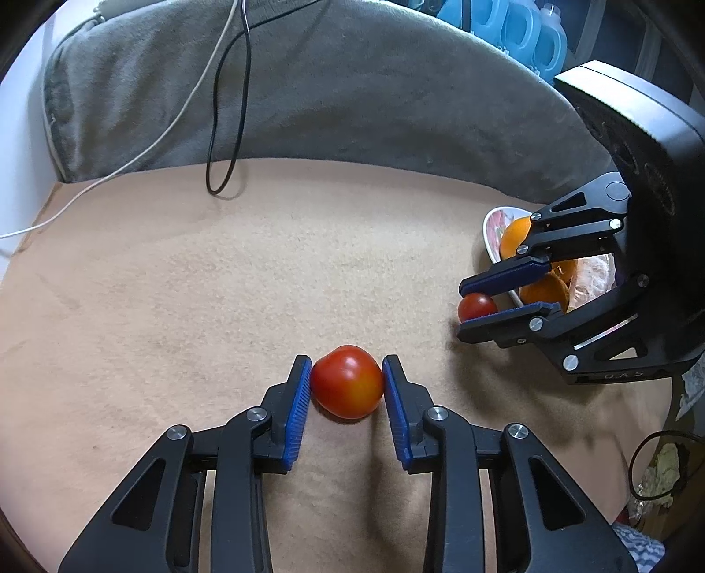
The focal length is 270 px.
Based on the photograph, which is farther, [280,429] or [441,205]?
[441,205]

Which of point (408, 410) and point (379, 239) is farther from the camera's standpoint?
point (379, 239)

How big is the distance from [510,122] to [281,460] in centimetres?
38.1

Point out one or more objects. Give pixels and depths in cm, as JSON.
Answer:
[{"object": "tan felt mat", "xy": [220, 282], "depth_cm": 15.2}, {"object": "large red-orange tomato", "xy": [347, 381], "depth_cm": 10.6}]

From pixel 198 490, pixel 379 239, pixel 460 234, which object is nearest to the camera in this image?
pixel 198 490

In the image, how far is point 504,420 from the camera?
5.16 inches

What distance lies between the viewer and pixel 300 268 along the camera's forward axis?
0.170 m

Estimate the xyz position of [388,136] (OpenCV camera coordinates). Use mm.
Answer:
(44, -167, 254)

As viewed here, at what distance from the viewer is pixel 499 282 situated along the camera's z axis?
0.143m

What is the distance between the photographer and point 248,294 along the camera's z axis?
0.151 m

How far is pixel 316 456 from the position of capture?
0.107m

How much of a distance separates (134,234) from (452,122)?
326 mm

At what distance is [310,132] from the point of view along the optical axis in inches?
9.33

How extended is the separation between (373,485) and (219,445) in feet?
0.254

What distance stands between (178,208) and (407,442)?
22.1 centimetres

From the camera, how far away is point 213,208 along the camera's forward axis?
18.9 cm

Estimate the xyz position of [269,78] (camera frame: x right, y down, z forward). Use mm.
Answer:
(-71, -193, 181)

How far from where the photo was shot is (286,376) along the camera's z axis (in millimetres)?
128
